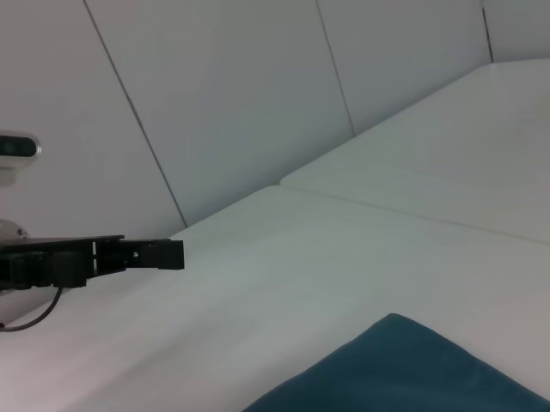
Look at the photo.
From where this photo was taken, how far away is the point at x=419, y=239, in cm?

The depth is 57 centimeters.

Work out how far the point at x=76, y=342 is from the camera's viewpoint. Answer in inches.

25 inches.

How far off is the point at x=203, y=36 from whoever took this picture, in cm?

About 86 centimeters.

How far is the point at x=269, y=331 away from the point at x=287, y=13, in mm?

The distance is about 620 millimeters.

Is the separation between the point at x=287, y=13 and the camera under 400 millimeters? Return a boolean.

false

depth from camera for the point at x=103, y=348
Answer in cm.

I'd estimate 60 centimeters.

